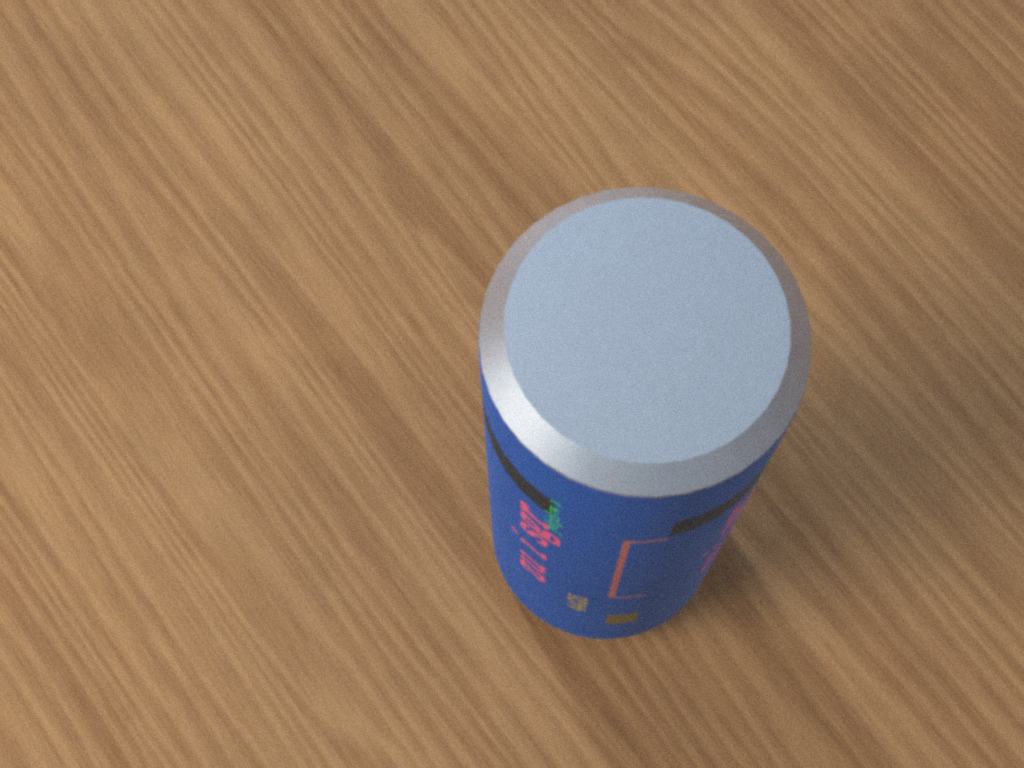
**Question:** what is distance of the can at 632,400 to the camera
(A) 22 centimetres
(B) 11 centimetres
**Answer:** (A) 22 centimetres

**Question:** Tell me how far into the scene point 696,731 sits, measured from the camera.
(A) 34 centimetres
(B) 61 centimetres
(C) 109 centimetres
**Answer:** (A) 34 centimetres

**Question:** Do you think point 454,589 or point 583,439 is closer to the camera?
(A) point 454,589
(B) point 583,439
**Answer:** (B) point 583,439

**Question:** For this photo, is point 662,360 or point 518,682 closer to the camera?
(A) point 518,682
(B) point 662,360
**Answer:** (B) point 662,360

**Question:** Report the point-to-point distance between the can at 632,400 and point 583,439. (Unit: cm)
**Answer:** 1 centimetre

